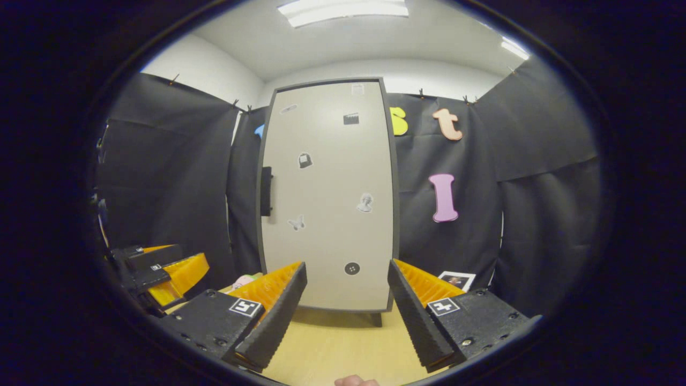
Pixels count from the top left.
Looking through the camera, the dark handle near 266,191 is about 16.7 in away.
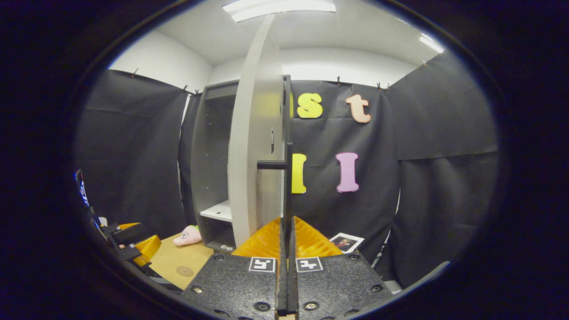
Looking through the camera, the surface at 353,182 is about 10.5 in away.
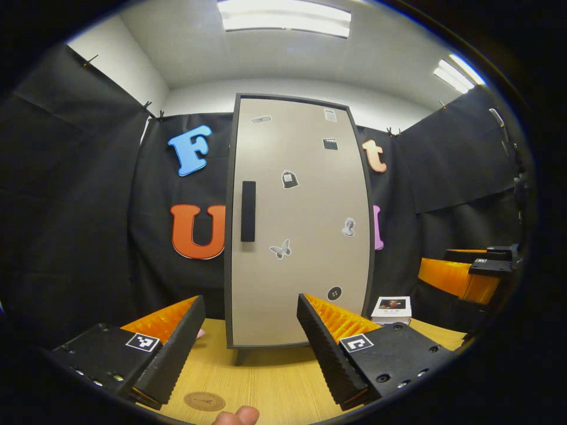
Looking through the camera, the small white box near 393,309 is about 21.8 in away.
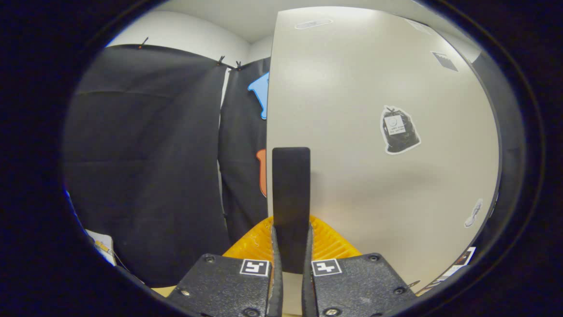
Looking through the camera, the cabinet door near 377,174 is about 5.0 in away.
